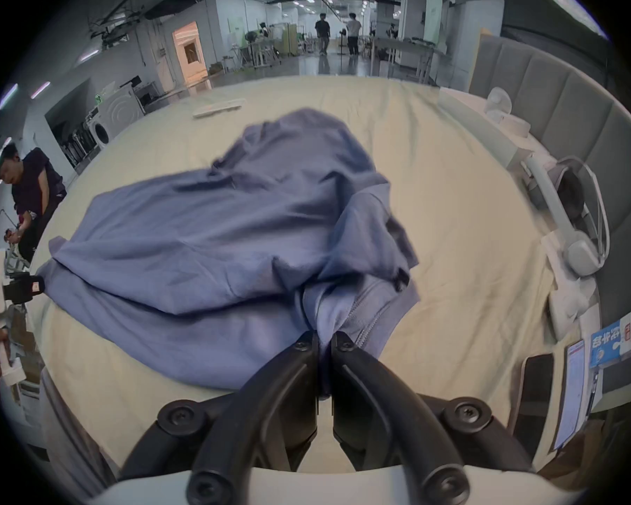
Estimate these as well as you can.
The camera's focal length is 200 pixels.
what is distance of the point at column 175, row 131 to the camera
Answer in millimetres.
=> about 383 mm
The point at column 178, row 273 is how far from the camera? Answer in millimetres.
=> about 165 mm
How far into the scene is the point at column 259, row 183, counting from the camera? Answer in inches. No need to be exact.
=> about 9 in
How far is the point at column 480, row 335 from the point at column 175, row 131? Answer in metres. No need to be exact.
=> about 0.71 m
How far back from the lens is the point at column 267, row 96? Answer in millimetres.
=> about 433 mm
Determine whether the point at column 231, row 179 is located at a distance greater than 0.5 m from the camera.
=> no
